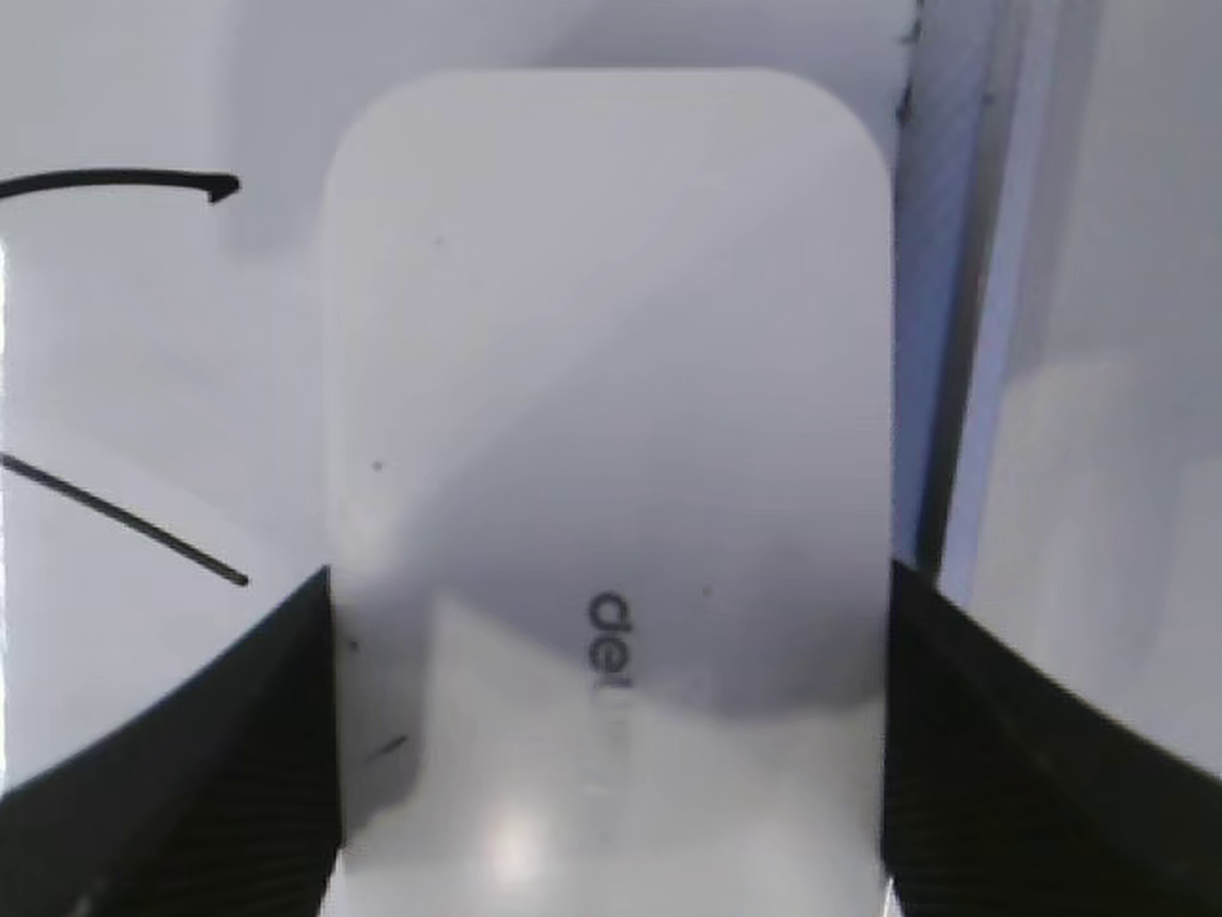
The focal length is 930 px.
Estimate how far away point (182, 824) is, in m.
0.069
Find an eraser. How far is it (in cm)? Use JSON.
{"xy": [608, 440], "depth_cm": 9.9}
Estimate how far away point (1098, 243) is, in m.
0.136
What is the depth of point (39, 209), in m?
0.132
